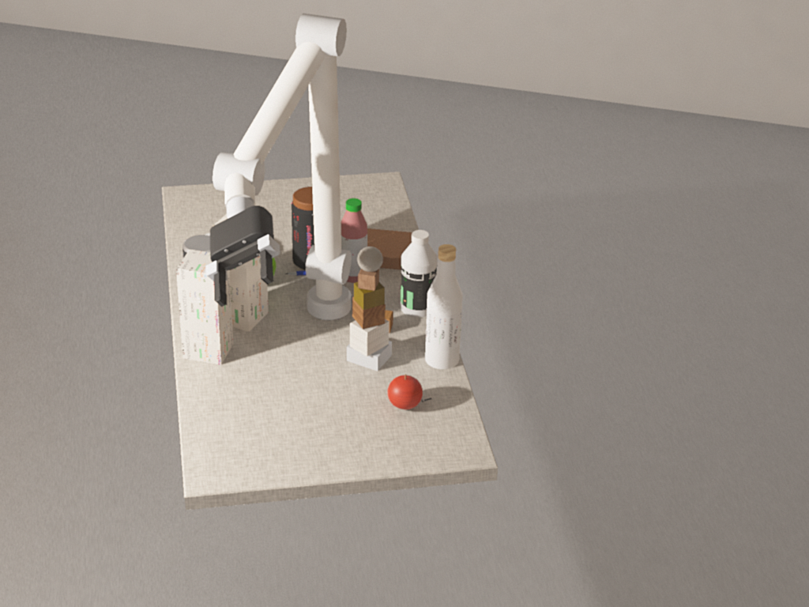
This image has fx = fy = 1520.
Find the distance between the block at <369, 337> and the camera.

263 centimeters

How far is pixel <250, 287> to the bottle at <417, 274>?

30 centimeters

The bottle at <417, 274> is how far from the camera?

275 centimeters

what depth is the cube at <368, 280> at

258 centimeters

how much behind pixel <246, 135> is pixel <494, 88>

259 centimeters

